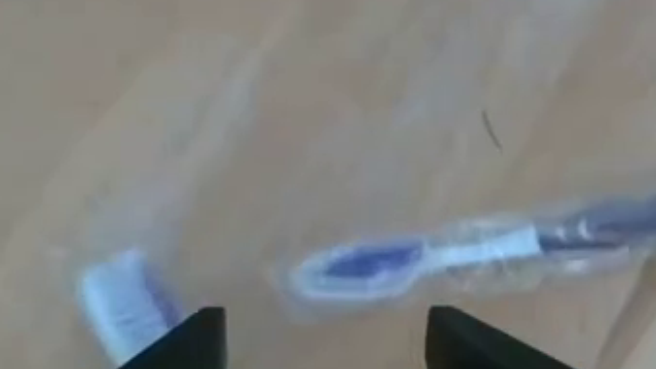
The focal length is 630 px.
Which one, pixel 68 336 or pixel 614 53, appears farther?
pixel 614 53

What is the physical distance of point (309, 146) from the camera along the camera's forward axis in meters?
0.156

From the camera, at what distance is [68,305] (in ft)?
0.438

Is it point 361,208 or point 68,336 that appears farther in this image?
point 361,208

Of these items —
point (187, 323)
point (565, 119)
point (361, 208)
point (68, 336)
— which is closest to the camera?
point (187, 323)

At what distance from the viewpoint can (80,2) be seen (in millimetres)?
149

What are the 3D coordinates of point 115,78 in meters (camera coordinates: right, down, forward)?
(-0.051, -0.025, 0.147)

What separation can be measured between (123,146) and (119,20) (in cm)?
3.2

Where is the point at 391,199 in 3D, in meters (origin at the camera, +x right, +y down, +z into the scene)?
(0.015, 0.004, 0.159)

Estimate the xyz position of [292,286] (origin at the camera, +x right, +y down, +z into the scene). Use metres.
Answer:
(-0.009, 0.024, 0.147)

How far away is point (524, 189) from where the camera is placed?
16.9 cm

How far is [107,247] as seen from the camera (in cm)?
13.8

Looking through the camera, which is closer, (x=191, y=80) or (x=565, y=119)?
(x=191, y=80)

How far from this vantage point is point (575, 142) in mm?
176

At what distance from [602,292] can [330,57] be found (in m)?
0.093

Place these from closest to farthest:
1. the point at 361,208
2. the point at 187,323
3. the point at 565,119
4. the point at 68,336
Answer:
the point at 187,323 < the point at 68,336 < the point at 361,208 < the point at 565,119

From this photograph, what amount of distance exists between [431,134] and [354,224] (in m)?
0.032

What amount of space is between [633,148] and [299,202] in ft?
0.313

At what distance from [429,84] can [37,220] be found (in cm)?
10.3

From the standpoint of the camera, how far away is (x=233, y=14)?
15.9 centimetres

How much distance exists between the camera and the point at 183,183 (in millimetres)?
146

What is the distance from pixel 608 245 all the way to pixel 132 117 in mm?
125

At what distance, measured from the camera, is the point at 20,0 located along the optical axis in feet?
0.475
